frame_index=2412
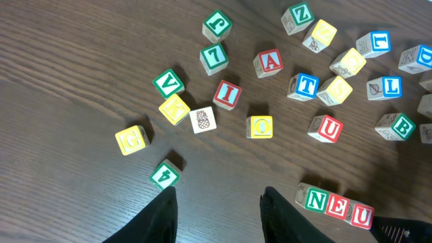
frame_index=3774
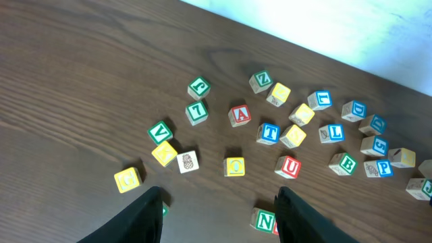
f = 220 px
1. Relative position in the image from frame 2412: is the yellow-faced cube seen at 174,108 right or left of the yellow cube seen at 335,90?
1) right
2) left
2
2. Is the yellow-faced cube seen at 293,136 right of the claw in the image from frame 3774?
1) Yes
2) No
1
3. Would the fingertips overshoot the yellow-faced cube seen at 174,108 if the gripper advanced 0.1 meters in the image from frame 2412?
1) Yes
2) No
2
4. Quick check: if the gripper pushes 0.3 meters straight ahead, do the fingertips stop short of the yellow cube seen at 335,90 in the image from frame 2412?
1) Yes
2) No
2
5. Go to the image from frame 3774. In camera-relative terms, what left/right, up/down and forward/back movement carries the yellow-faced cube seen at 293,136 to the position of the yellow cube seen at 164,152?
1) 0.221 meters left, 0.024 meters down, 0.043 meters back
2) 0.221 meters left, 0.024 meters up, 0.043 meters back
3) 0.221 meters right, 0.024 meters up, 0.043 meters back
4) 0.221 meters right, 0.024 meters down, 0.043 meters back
1
